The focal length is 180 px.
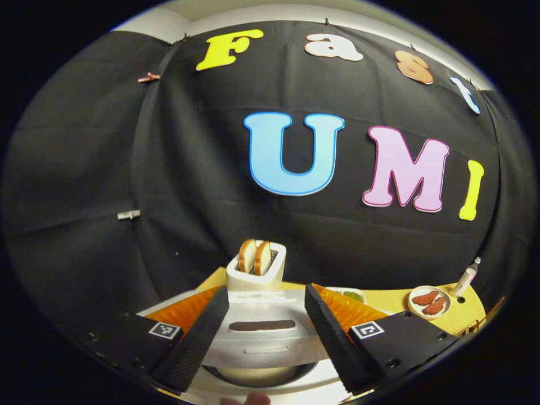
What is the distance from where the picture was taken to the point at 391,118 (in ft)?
1.47

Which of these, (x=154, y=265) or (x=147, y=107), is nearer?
(x=147, y=107)

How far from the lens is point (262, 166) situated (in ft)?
1.89

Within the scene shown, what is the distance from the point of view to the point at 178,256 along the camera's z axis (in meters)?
0.71

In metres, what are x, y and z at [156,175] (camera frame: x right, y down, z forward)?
(-0.468, -0.131, 0.627)

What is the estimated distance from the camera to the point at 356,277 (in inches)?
22.66

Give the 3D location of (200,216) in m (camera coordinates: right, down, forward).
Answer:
(-0.268, 0.060, 0.656)

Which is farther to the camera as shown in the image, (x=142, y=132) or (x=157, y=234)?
(x=157, y=234)

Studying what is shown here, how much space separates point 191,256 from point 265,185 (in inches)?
19.05

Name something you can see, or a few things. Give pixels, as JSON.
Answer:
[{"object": "rice cooker", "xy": [262, 337]}]

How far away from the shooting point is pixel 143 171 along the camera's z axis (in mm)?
611

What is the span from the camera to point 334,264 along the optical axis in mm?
593

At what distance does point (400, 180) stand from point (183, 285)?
1059 millimetres

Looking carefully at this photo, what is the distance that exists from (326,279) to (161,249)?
73.4 cm

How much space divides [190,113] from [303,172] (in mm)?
497

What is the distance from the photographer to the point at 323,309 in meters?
0.10

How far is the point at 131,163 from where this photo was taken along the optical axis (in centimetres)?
57.7
